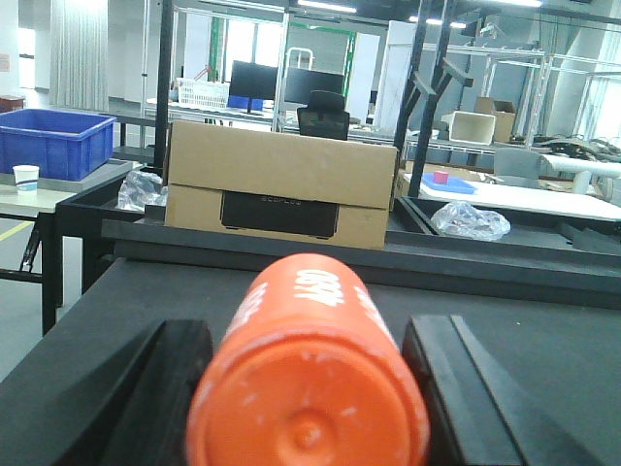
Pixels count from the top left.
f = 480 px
- Which of point (435,304) and point (224,409) is at the greater distance from the camera? Answer in JSON.
- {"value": "point (435,304)"}
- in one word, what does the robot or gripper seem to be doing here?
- holding
- camera distance: point (467,443) less than point (422,272)? Answer in JSON.
- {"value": true}
- depth from camera for the cylindrical capacitor at (308,384)
(Unit: millimetres) Answer in JSON.
- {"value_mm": 83}
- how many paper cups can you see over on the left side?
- there is one paper cup on the left.
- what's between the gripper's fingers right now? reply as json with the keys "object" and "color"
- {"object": "cylinder with white printing", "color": "orange"}
- Is point (303,374) or point (224,211) the nearer one? Answer in JSON.
- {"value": "point (303,374)"}
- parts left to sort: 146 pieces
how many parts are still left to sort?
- there are 146 pieces left to sort.
